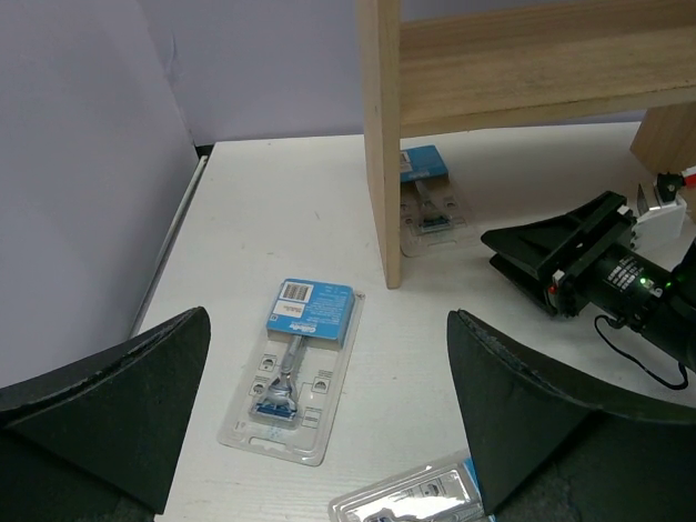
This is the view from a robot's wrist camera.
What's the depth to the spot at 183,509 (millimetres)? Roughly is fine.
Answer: 370 millimetres
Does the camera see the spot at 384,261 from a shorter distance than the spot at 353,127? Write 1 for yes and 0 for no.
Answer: 1
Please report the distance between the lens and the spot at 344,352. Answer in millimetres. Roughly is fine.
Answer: 456 millimetres
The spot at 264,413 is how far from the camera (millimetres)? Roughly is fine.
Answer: 410 millimetres
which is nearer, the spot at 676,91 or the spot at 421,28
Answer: the spot at 676,91
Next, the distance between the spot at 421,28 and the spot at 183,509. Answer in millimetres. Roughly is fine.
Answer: 515 millimetres
